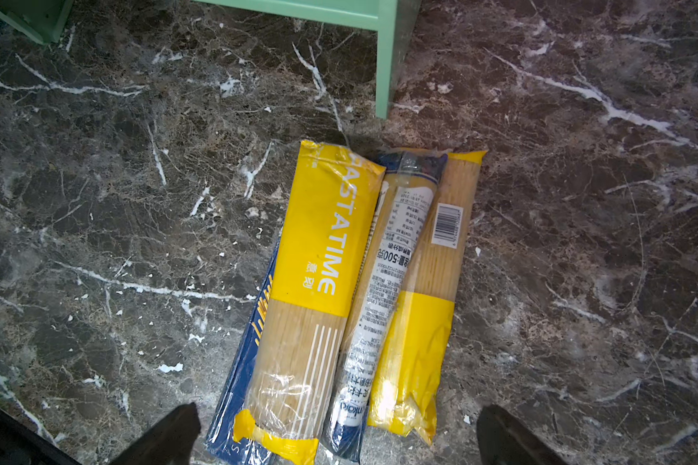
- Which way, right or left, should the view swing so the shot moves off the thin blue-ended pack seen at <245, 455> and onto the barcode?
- right
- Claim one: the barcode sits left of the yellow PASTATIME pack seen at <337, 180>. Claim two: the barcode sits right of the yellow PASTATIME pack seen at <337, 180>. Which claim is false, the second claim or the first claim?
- the first claim
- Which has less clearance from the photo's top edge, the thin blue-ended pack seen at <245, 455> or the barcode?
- the barcode
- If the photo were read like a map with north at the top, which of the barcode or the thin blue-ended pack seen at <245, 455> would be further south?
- the thin blue-ended pack
